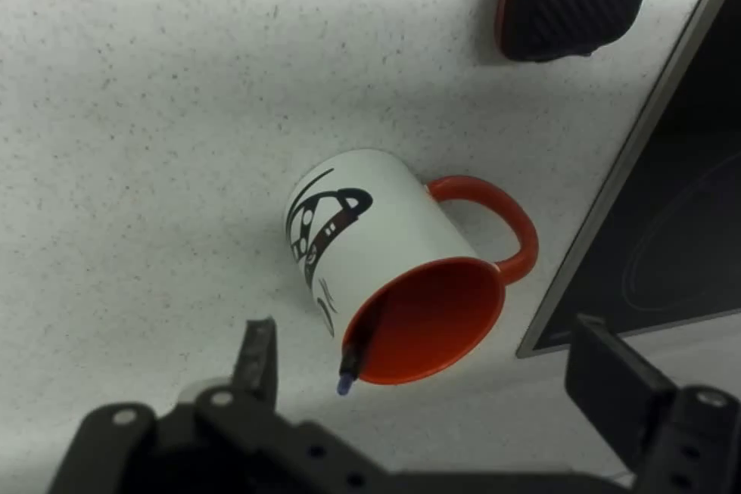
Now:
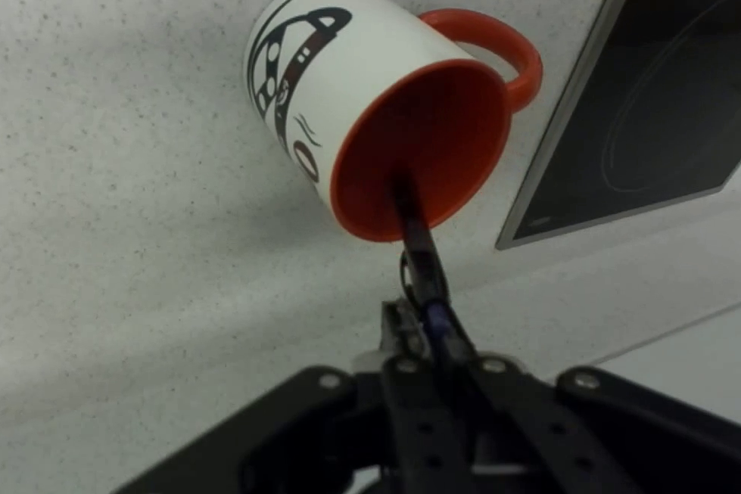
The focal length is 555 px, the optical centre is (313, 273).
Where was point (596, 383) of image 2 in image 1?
on the gripper
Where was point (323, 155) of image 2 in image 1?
[338, 321]
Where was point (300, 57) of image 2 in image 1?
[327, 231]
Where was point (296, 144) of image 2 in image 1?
[319, 299]
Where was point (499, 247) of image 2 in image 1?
[519, 355]
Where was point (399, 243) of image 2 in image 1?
hidden
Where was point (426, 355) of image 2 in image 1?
on the gripper
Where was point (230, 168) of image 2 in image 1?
[267, 291]
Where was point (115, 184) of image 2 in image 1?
[169, 304]
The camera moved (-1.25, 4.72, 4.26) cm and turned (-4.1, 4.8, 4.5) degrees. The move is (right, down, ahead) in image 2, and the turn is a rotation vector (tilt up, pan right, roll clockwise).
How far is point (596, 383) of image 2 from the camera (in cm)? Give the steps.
Same point in image 1: it moves with the camera, so can't triangulate
Estimated depth ≈ 11.8 cm
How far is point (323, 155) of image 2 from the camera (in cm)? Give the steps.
Same point in image 1: (338, 321)
Lens distortion: small
With the camera's turn undone = (338, 321) rotated by (4.1, -4.8, -4.5) degrees = (294, 281)
Shift in y = 281 - 155 = 126 px
Pixels from centre = 281 - 273 = 8 px
Depth = (focal length × move down - pixels from centre × move ahead) / shift = (555 × 4.72 - 8 × 4.26) / 126 = (2619.6 - 34.08) / 126 = 2585.52 / 126 = 20.5 cm
